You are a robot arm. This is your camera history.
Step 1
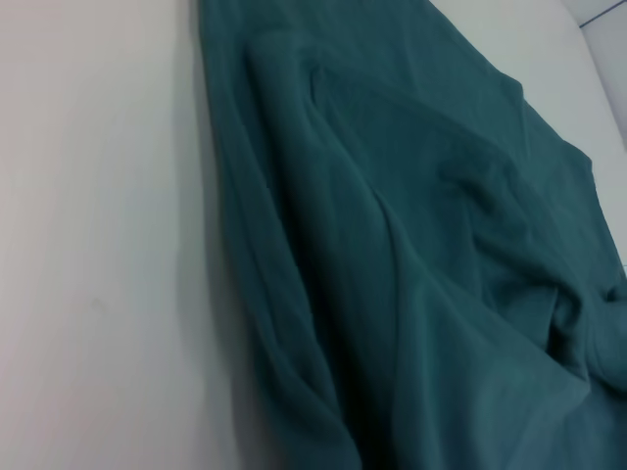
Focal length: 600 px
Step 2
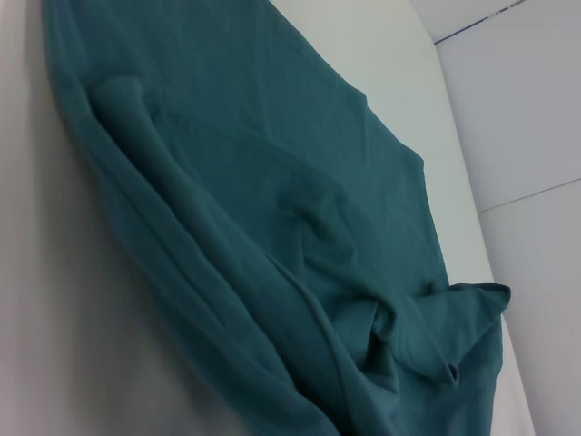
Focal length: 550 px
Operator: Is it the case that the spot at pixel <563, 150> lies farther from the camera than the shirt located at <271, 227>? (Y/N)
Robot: Y
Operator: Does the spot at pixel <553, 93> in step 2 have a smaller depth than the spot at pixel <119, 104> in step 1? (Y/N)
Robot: N
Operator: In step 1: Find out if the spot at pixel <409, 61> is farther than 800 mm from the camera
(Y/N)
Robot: N
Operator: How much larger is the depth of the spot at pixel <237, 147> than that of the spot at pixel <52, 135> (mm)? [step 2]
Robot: 120 mm
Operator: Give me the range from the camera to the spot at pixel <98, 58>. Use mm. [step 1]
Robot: 202 mm
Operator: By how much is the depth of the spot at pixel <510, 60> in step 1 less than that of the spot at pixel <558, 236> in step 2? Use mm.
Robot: 268 mm
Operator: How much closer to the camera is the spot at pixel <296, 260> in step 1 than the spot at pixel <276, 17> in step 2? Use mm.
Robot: 237 mm
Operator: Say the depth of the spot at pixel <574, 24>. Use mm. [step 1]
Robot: 1067 mm
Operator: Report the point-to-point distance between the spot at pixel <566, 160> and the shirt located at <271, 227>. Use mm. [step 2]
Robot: 759 mm
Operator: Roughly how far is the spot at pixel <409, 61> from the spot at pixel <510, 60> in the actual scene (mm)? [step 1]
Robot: 272 mm
